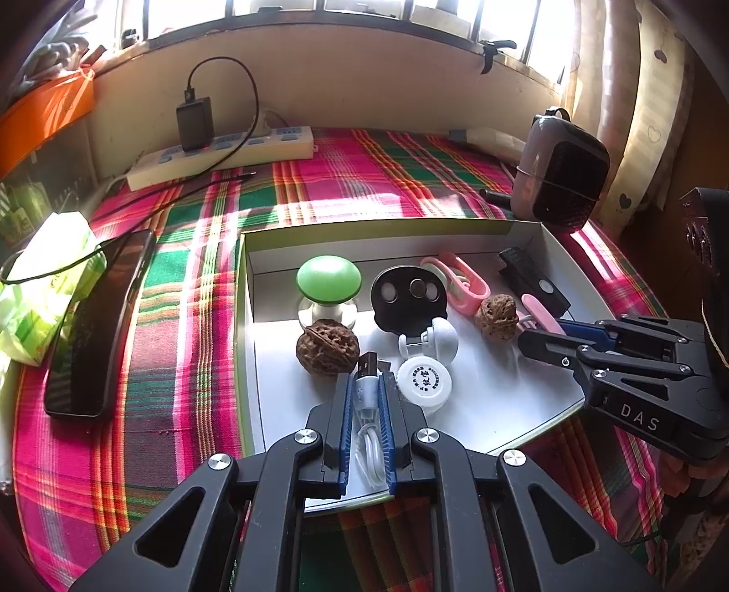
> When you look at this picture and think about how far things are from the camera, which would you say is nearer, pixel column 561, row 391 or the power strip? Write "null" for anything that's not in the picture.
pixel column 561, row 391
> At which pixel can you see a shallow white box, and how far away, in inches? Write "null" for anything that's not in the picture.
column 554, row 255, 7.8 in
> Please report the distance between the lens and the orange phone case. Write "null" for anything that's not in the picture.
null
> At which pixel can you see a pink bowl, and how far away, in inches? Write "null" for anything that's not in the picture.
null
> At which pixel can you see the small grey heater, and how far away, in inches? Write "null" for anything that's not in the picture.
column 558, row 171, 8.2 in
